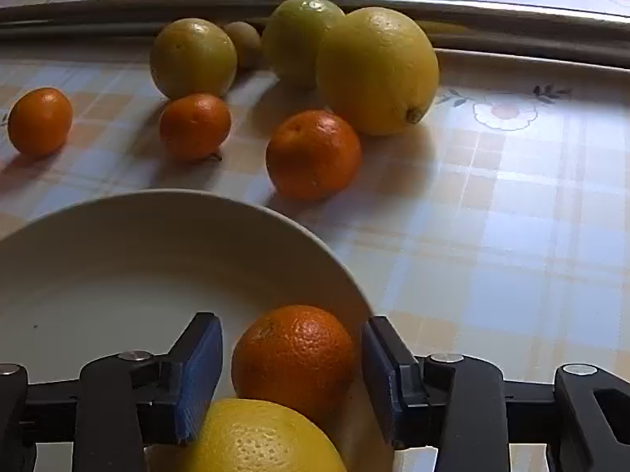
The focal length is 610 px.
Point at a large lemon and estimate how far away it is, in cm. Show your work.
Pixel: (377, 66)
Edges: (329, 31), (428, 109)
Span in pixels = √((428 − 329)² + (109 − 31)²) = 126 px
Actual span ≈ 5.6 cm
Depth = focal length × actual span ÷ span in pixels = 610 × 5.6 ÷ 126 = 27.1 cm
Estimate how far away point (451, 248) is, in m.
0.225
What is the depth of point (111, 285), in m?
0.233
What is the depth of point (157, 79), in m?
0.309
